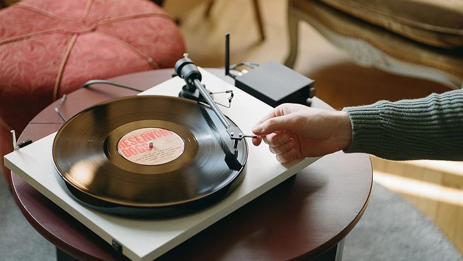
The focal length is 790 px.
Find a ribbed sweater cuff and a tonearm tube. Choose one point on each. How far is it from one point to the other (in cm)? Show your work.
Ribbed sweater cuff: pixel (365, 129), depth: about 125.5 cm
Tonearm tube: pixel (194, 84), depth: about 135.4 cm
Offset in the image plane: about 28.4 cm
Depth offset = 135.4 - 125.5 = 9.9 cm
Total distance = sqrt(offset in the image plane^2 + depth offset^2) = sqrt(28.4^2 + 9.9^2) = 30.1 cm
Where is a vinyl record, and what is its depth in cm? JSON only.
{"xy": [147, 157], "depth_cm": 121.1}
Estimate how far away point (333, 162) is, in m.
1.327
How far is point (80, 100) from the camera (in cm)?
143.2
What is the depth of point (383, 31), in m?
2.030
